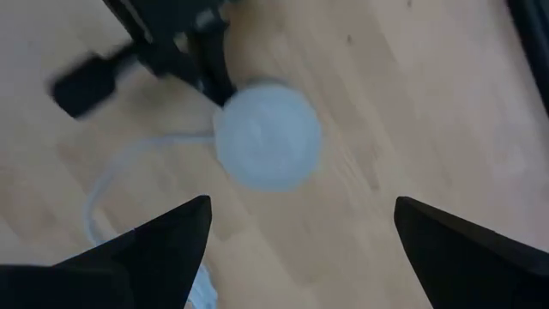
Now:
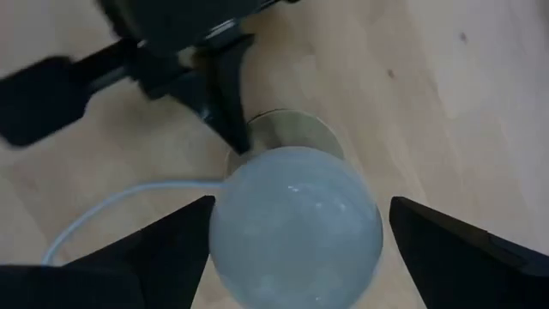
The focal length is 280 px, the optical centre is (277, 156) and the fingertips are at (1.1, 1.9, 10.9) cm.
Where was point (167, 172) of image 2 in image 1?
[171, 131]
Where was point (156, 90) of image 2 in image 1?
[161, 71]
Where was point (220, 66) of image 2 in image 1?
[207, 47]
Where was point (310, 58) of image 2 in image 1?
[281, 34]
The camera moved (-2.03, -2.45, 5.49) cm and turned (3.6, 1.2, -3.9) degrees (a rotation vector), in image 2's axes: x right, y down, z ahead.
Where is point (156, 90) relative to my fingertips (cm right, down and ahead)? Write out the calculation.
Match in image 1: (161, 71)
Lens distortion: small
Corrected for the turn = (161, 71) rotated by (-3.6, -1.2, 3.9) degrees = (162, 81)
Disparity in y = 81 − 90 = -9 px, too small to triangulate
Estimated depth ≈ 13.8 cm
Right of the camera = (x − centre x) × depth / focal length = (156 − 277) × 13.8 / 280 = -6.0 cm
Down from the camera = (y − centre y) × depth / focal length = (90 − 156) × 13.8 / 280 = -3.3 cm
Offset = (right, down, depth) − fingertips = (-6.0, -3.3, 13.8) − (1.1, 1.9, 10.9) = (-7.1, -5.2, 2.9) cm
Between the fingers? no
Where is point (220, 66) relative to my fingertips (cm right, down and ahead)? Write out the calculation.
Match in image 1: (207, 47)
Lens distortion: small, but the point shifts too little to triangulate reliably
Estimated depth ≈ 15.4 cm
Right of the camera = (x − centre x) × depth / focal length = (220 − 277) × 15.4 / 280 = -3.1 cm
Down from the camera = (y − centre y) × depth / focal length = (66 − 156) × 15.4 / 280 = -5.0 cm
Offset = (right, down, depth) − fingertips = (-3.1, -5.0, 15.4) − (1.1, 1.9, 10.9) = (-4.2, -6.9, 4.5) cm
Between the fingers? no
